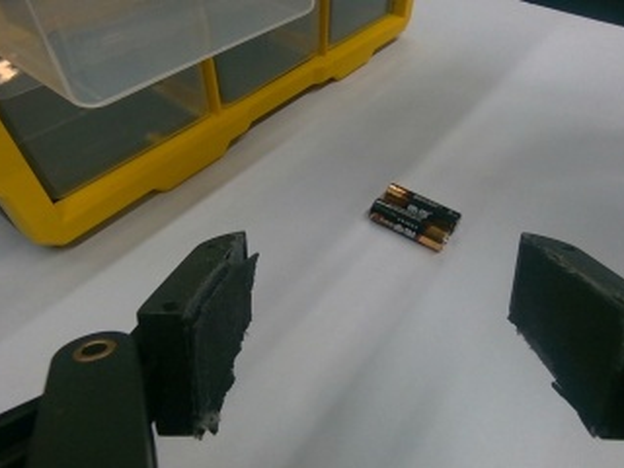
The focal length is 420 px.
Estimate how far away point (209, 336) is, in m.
0.08
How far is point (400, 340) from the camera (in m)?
0.22
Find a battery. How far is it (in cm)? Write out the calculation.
Pixel: (387, 213)
Edge pixels: (374, 206), (442, 243)
Size in pixels = sqrt((442 - 374)^2 + (243 - 206)^2) = 77 px
Real size: about 4.8 cm
Distance from the camera = focal length * real size / size in pixels = 420 * 4.8 / 77 = 26.2 cm
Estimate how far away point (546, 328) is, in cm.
9.0
